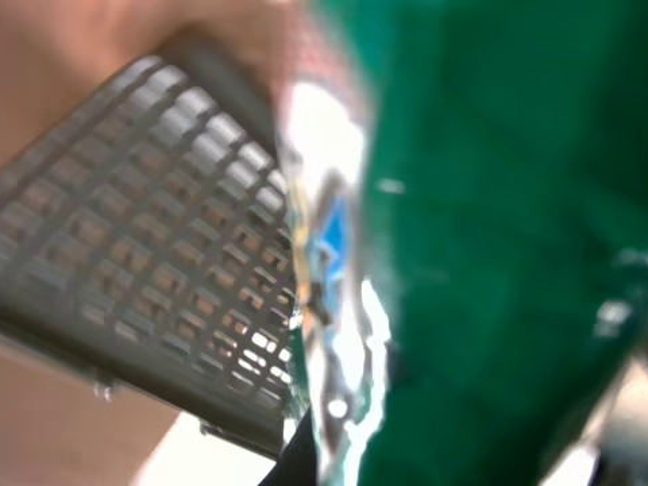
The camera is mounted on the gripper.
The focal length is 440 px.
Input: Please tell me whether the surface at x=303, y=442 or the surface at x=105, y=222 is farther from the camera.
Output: surface at x=105, y=222
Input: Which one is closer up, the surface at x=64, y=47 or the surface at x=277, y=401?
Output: surface at x=277, y=401
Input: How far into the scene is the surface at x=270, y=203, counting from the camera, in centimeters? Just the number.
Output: 42
